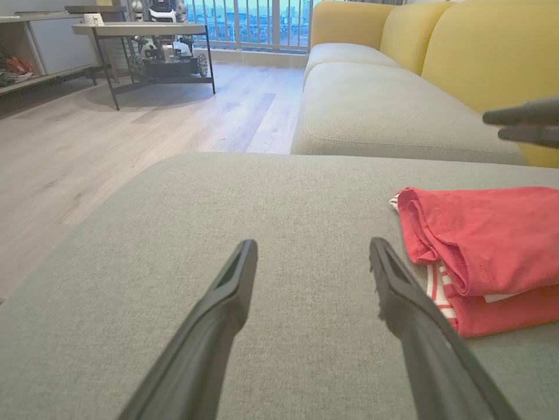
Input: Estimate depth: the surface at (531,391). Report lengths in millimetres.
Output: 159
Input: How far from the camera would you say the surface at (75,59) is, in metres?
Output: 2.215
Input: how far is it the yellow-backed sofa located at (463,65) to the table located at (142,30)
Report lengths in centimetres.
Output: 171.2
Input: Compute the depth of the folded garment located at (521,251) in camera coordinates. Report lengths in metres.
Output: 0.196
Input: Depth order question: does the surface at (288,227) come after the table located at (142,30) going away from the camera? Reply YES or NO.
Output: NO
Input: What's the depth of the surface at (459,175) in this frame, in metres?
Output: 0.392
